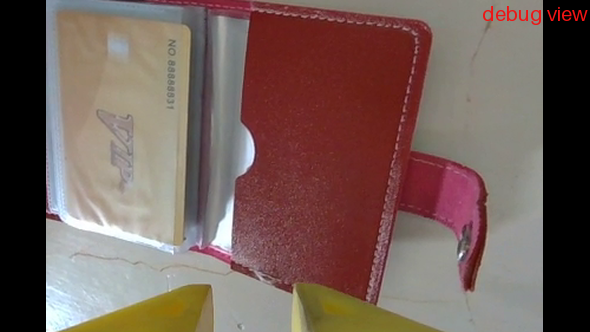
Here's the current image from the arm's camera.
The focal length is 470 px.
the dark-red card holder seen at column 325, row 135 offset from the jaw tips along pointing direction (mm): 72
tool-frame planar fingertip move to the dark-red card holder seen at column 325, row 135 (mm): right by 24, up by 4
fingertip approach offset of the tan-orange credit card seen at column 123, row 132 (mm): 90
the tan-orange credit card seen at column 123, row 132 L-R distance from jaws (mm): left by 49
